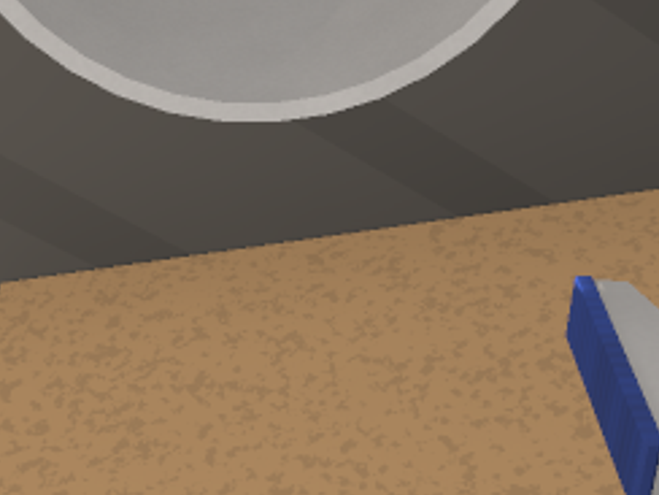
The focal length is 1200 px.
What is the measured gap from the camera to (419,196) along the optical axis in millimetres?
284

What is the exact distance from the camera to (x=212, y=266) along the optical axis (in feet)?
0.927

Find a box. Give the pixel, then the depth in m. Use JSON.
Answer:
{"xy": [401, 444], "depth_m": 0.229}

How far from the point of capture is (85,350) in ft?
0.862

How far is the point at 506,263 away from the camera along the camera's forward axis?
0.887 feet

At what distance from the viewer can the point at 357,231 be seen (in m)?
0.288

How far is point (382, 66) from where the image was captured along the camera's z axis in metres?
0.168

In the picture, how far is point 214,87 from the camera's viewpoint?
0.169m
